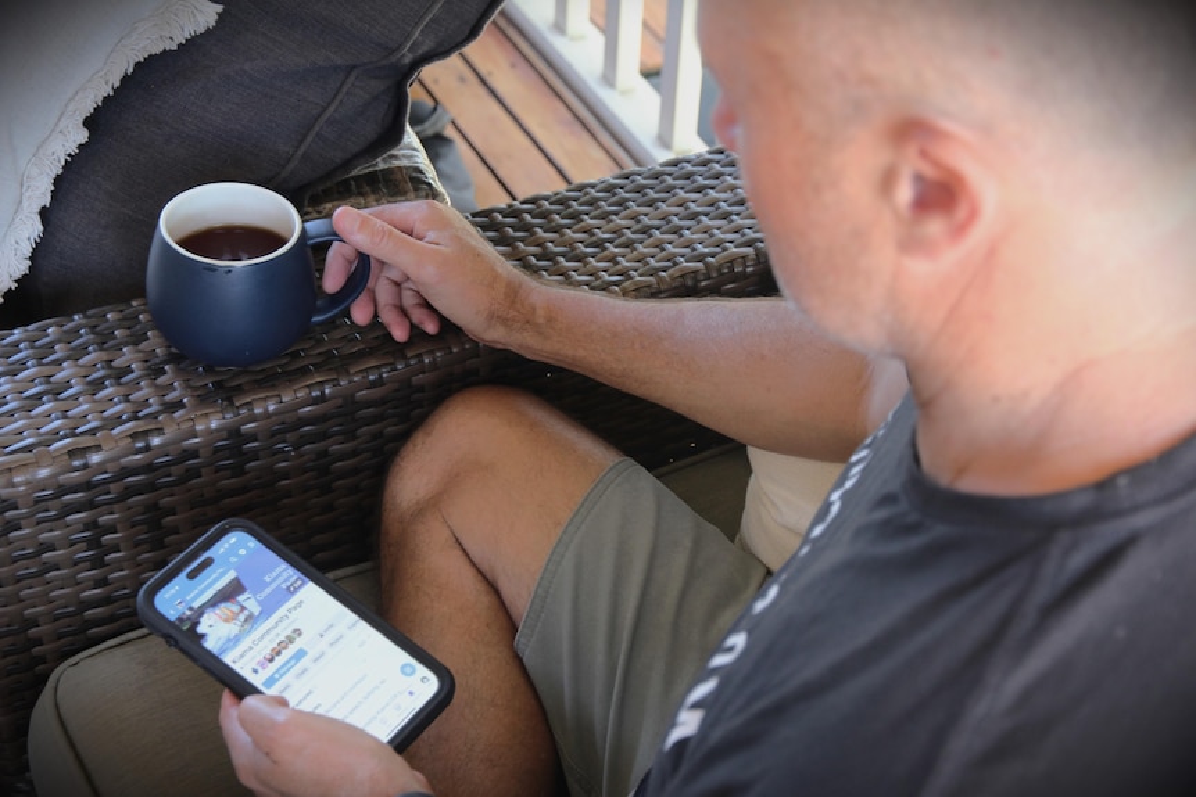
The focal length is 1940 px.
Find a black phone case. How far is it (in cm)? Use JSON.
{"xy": [312, 577], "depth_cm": 95.4}
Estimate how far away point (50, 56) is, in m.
1.00
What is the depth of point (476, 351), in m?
1.03
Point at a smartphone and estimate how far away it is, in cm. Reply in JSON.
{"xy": [290, 635], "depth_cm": 93.8}
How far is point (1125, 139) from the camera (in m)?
0.69
